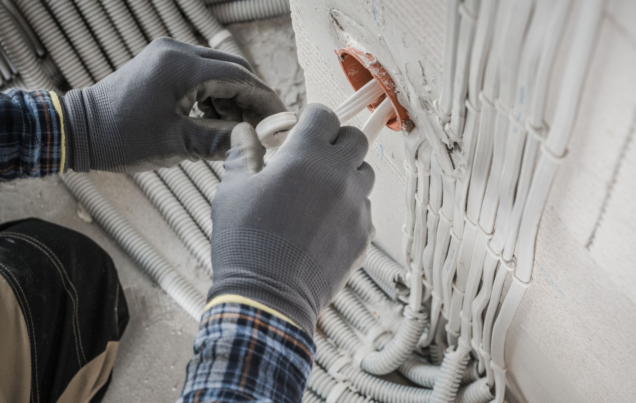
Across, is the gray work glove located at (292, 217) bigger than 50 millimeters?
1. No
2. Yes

2. Yes

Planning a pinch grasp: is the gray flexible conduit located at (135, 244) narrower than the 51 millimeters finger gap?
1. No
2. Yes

2. Yes

